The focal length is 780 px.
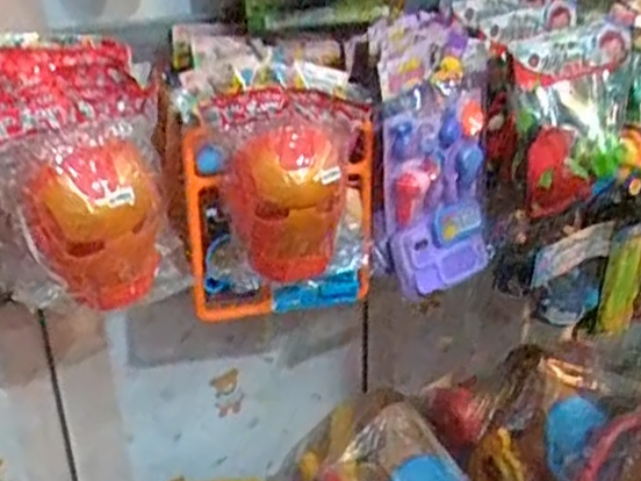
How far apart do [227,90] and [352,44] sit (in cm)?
21.6

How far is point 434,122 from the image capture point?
112.0 cm

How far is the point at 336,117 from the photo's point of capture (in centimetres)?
103.4

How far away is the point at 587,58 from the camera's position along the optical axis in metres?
1.117

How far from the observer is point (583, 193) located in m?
1.211

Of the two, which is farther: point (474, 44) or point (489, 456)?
point (489, 456)

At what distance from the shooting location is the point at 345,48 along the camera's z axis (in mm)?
1160

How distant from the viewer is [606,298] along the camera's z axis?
147.2 cm

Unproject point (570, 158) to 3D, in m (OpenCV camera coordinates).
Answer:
(0.371, -0.121, 1.151)

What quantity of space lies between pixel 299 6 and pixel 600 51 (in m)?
0.433

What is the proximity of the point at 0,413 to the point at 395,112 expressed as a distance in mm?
857

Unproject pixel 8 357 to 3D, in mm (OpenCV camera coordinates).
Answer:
(-524, 196, 1319)

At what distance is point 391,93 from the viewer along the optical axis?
109.7cm

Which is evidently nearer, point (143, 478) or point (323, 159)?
point (323, 159)

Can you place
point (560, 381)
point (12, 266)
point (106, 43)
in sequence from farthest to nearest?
point (560, 381) > point (106, 43) > point (12, 266)

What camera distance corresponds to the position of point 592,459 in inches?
60.20

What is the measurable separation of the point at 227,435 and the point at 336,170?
2.571 feet

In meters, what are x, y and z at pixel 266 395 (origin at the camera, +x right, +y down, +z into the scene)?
(-0.110, 0.316, 1.594)

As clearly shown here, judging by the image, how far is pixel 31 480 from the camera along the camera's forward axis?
4.699 feet

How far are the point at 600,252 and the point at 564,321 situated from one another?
0.136 meters

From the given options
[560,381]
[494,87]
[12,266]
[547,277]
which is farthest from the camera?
[560,381]

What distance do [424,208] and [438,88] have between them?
0.178 metres

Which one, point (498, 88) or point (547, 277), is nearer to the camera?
point (498, 88)
